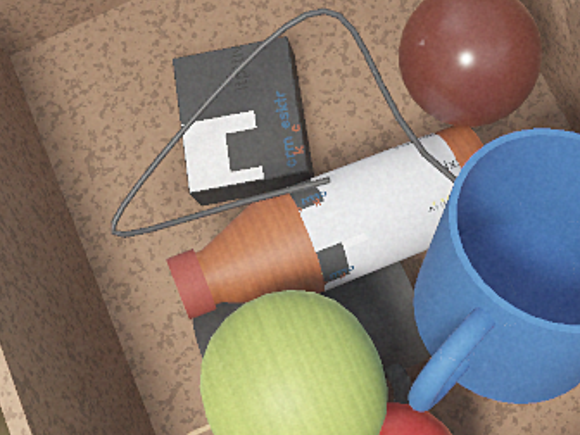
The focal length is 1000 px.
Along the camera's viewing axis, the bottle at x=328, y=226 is forty-five centimetres out.
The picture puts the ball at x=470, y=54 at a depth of forty-three centimetres.
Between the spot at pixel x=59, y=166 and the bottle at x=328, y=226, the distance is twenty-three centimetres.
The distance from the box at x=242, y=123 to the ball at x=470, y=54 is seventeen centimetres.
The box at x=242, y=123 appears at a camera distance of fifty-seven centimetres.
